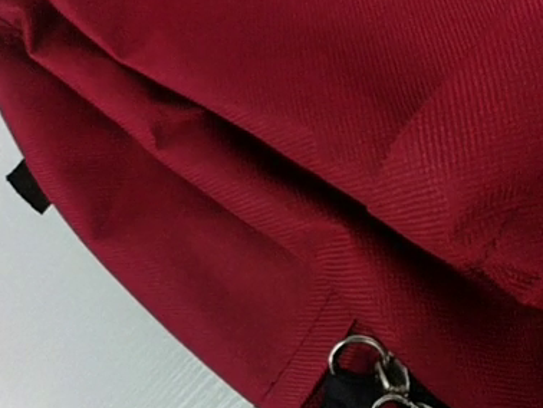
* **distance from camera to pixel [293, 71]:** 119 mm.
* **sensor-to-pixel [2, 141] distance:** 249 mm.
* **distant one of pixel [319, 270], pixel [76, 247]:** Pixel [76, 247].
* **deeper of pixel [265, 217] and pixel [56, 130]:** Pixel [56, 130].
* **pixel [481, 30] camera depth:** 99 mm.
* **distance between pixel [319, 270] and pixel [76, 247]:** 135 mm.
